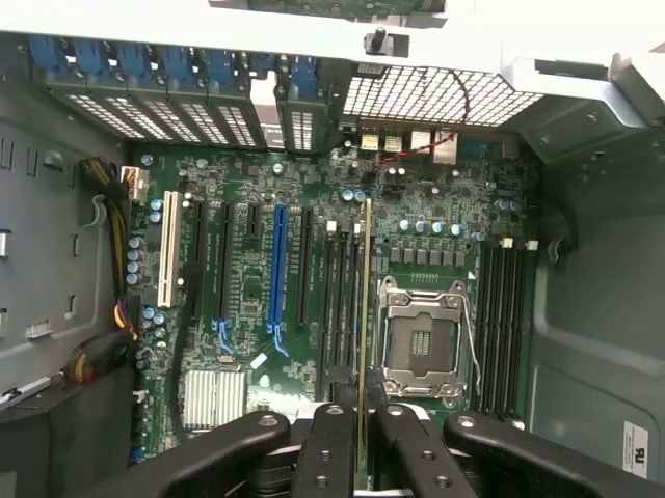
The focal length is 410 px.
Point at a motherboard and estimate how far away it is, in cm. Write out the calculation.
Pixel: (247, 241)
Endpoints: (141, 302), (479, 289)
Apparent size = √((479 − 141)² + (302 − 289)²) = 338 px
True size ≈ 26.5 cm
Depth = focal length × true size ÷ apparent size = 410 × 26.5 ÷ 338 = 32.1 cm
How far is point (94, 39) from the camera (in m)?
0.170
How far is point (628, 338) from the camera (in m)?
0.237
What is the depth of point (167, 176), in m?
0.316
